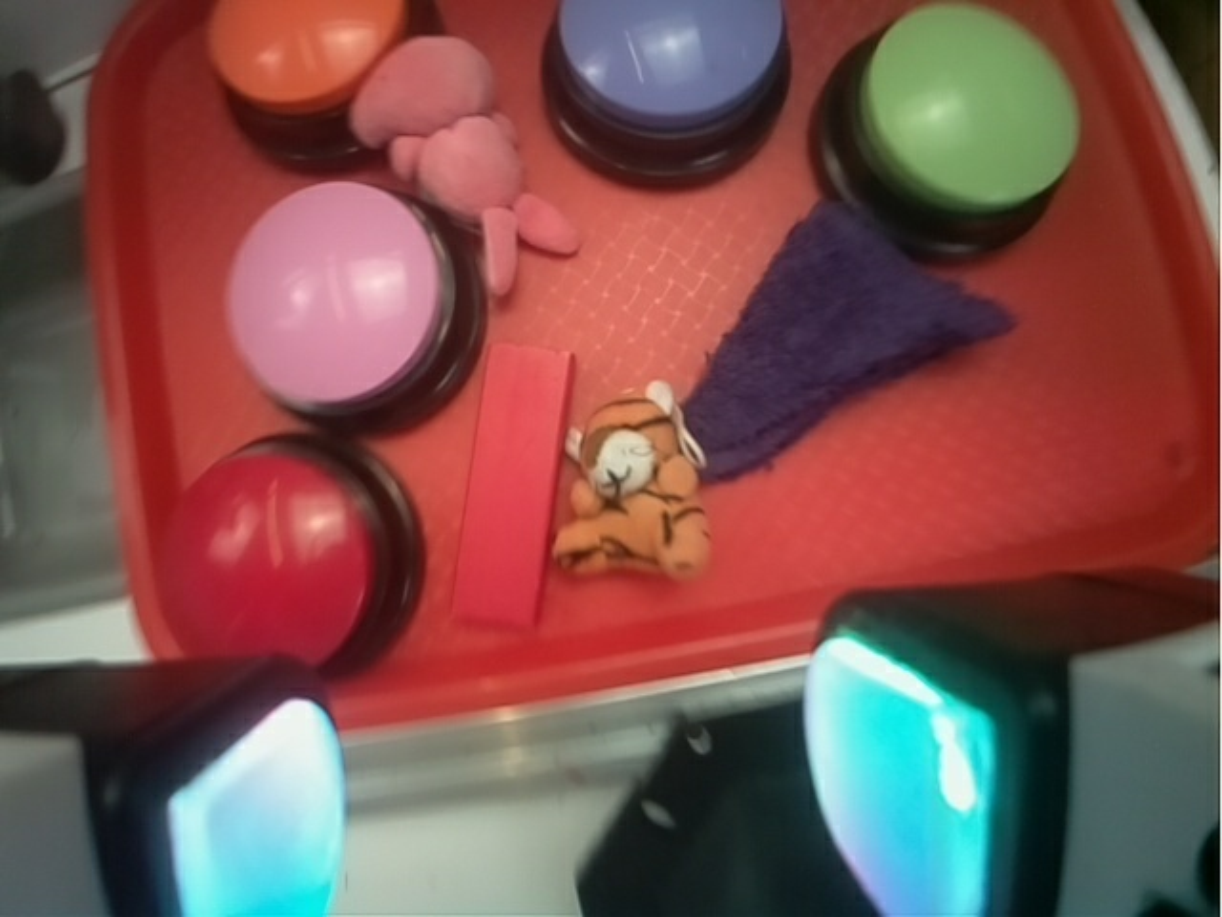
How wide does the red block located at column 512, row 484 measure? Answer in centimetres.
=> 2.9 centimetres
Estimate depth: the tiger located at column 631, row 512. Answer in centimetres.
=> 19.1 centimetres
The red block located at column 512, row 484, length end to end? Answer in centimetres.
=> 9.1 centimetres
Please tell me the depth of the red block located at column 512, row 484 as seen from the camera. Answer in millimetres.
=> 204 millimetres
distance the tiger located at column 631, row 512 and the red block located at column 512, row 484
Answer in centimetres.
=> 4.0 centimetres
